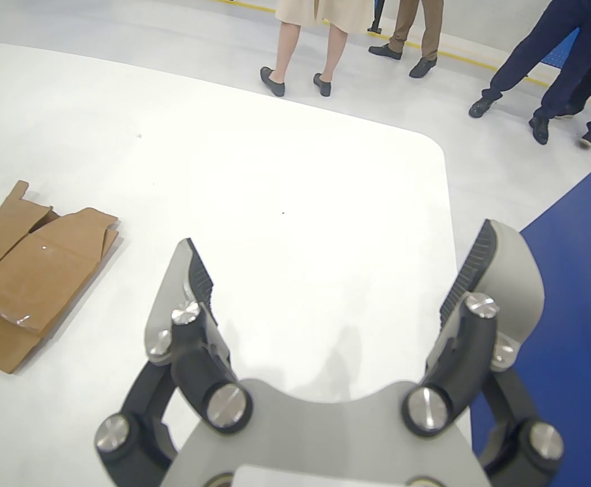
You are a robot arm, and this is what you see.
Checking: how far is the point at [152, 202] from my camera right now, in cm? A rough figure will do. 35
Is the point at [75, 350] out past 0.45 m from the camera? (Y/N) N
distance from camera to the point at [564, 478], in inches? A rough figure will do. 7
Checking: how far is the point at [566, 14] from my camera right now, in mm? 1039
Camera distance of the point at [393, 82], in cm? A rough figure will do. 179
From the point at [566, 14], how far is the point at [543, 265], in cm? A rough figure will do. 176
